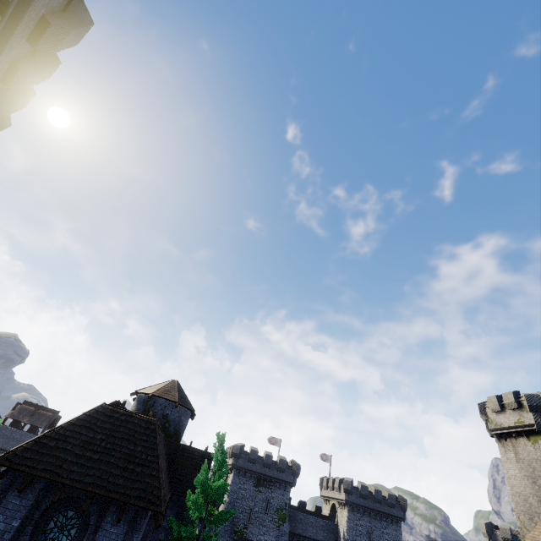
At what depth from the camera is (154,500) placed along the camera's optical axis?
11.5 meters

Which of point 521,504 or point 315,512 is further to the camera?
point 315,512

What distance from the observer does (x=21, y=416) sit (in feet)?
141

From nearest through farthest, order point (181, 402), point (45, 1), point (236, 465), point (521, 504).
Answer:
point (45, 1)
point (181, 402)
point (521, 504)
point (236, 465)

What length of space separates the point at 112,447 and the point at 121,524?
301cm

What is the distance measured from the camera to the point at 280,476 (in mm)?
44250

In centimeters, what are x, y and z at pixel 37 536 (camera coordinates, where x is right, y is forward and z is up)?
(-904, 1050, -1032)

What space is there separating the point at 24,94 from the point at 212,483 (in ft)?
68.8

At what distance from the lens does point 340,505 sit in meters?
46.7

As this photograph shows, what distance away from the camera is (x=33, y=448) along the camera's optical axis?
11672mm

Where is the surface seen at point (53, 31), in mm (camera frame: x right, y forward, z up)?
(-6939, 8656, 7642)

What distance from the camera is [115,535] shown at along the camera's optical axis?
35.2ft

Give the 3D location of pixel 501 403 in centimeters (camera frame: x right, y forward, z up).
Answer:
(2882, 3372, -1660)

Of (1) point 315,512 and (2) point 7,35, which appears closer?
(2) point 7,35

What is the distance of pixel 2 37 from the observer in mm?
8031

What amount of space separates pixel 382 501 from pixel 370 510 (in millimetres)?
2693

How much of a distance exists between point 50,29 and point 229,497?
53.7 m

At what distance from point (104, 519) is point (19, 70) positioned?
17.4m

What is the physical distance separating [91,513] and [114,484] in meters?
1.17

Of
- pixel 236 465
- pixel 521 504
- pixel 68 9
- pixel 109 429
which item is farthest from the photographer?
pixel 236 465

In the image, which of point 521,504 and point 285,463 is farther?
point 285,463

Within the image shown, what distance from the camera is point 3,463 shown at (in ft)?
35.6

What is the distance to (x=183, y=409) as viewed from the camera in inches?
992
